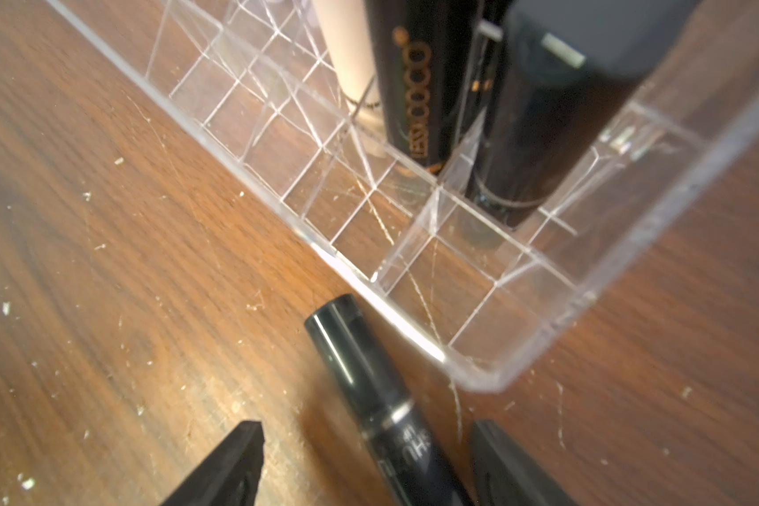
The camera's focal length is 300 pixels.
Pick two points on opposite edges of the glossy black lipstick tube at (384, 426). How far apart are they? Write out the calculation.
True size ≈ 1.9 cm
Edges: (364, 438), (417, 408)
Apparent size = √((417 − 364)² + (438 − 408)²) = 61 px
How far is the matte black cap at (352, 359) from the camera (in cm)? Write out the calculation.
True size ≈ 1.8 cm
Edges: (331, 372), (380, 344)
Apparent size = √((380 − 331)² + (372 − 344)²) = 56 px
Depth = focal length × true size ÷ apparent size = 300 × 1.8 ÷ 56 = 9.6 cm
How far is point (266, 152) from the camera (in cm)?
14.1
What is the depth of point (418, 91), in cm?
6.5
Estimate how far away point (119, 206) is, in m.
0.15
